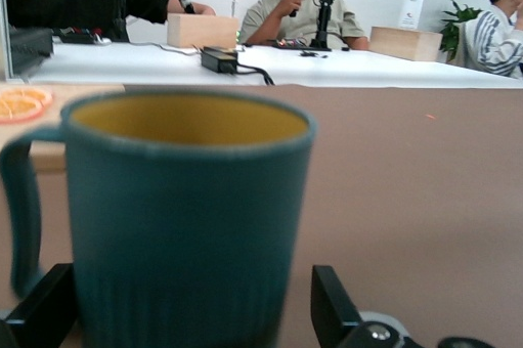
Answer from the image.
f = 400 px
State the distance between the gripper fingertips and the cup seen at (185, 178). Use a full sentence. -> The gap from the gripper tips to the cup seen at (185, 178) is around 3.3in.
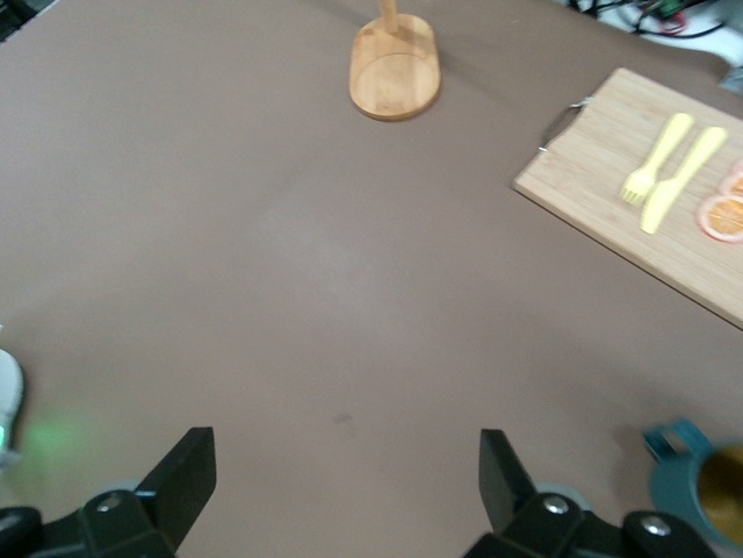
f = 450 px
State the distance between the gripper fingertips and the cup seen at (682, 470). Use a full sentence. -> The gap from the gripper tips to the cup seen at (682, 470) is around 14.6in.
